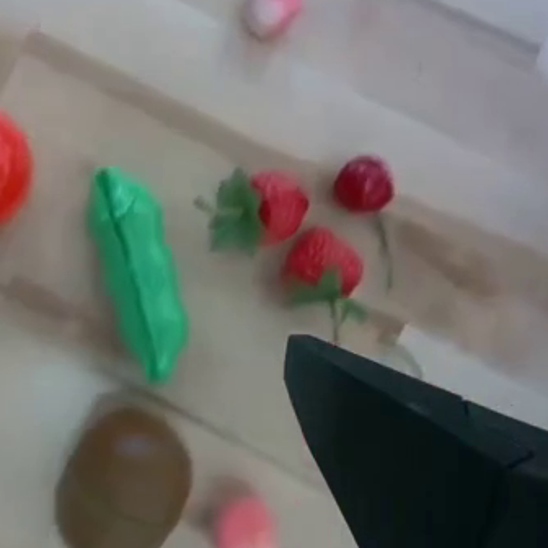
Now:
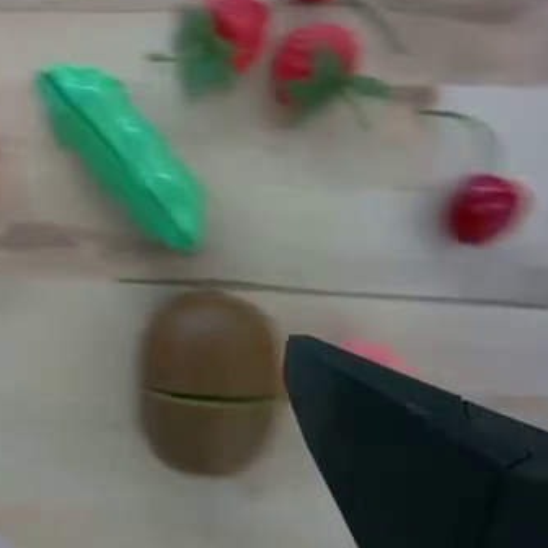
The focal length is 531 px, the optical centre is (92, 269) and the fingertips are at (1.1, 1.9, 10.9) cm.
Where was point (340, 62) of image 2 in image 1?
[341, 286]
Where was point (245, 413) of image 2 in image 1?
[139, 532]
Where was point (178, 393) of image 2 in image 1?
[93, 500]
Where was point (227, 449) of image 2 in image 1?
out of view
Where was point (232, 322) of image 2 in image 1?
[161, 457]
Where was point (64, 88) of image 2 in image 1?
[113, 199]
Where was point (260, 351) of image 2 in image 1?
[173, 491]
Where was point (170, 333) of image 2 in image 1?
[110, 442]
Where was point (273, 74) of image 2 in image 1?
[286, 259]
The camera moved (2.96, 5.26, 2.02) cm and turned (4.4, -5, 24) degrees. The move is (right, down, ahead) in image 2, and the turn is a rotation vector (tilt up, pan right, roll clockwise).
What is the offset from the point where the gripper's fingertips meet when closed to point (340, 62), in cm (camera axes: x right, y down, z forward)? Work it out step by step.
Match in image 1: (341, 286)
Lens distortion: small
Corrected for the turn = (341, 286) rotated by (-4.4, 5, -24) degrees = (391, 210)
Shift in y = 210 - 62 = 148 px
Pixels from centre = 210 - 269 = -59 px
Depth = (focal length × move down - pixels from centre × move ahead) / shift = (531 × 5.26 - (-59) × 2.02) / 148 = (2793.06 - (-119.18)) / 148 = 2912.24 / 148 = 19.7 cm
Right of the camera ≈ 9.3 cm
Down from the camera ≈ -7.8 cm
Offset = (right, down, depth) - fingertips = (9.3, -7.8, 19.7) - (1.1, 1.9, 10.9) = (8.2, -9.7, 8.8) cm
If I closed now, would that point be between the fingertips? no
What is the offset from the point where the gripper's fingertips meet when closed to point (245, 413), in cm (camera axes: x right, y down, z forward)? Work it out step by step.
Match in image 1: (139, 532)
Lens distortion: small
Corrected for the turn = (139, 532) rotated by (-4.4, 5, -24) degrees = (306, 535)
Shift in y = 535 - 413 = 122 px
Pixels from centre = 535 - 269 = 266 px
Depth = (focal length × move down - pixels from centre × move ahead) / shift = (531 × 5.26 - 266 × 2.02) / 122 = (2793.06 - 537.32) / 122 = 2255.74 / 122 = 18.5 cm
Right of the camera = (x - centre x) × depth / focal length = (245 - 92) × 18.5 / 531 = 5.3 cm
Down from the camera = (y - centre y) × depth / focal length = (413 - 269) × 18.5 / 531 = 5.0 cm
Offset = (right, down, depth) - fingertips = (5.3, 5.0, 18.5) - (1.1, 1.9, 10.9) = (4.2, 3.1, 7.6) cm
If I closed now, would that point be between the fingertips? no
